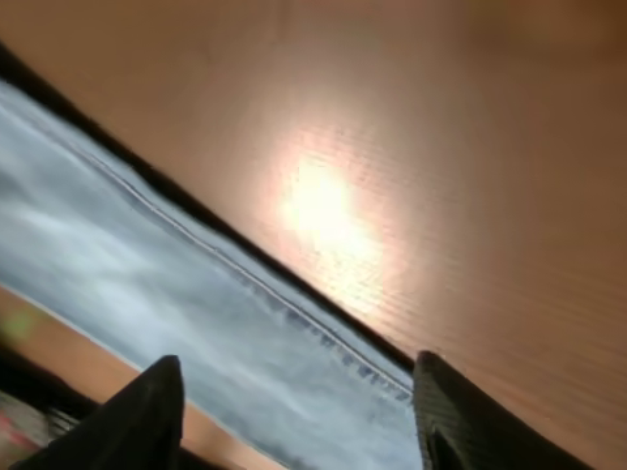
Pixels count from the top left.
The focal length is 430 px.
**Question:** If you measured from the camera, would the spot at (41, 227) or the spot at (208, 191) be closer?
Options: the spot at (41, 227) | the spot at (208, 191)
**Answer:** the spot at (208, 191)

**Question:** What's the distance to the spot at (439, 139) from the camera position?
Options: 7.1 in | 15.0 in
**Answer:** 7.1 in

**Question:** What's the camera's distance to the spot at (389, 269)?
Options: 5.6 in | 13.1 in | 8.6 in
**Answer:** 8.6 in

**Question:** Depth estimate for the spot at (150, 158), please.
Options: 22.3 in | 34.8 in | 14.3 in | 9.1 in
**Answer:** 9.1 in

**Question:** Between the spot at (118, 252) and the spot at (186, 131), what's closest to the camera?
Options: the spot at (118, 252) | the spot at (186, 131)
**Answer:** the spot at (186, 131)

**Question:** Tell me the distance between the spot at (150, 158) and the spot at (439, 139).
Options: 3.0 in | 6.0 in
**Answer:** 6.0 in

